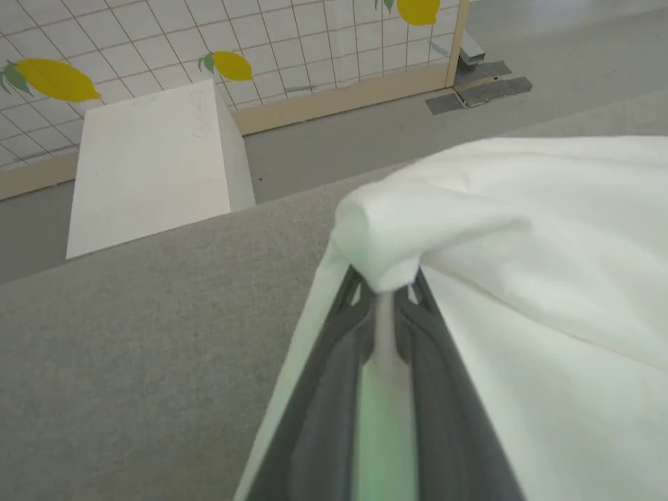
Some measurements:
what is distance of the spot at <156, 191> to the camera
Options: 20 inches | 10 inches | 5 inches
20 inches
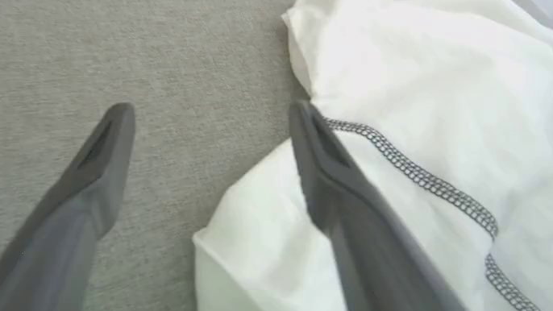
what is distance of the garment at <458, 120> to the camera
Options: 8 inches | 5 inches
8 inches
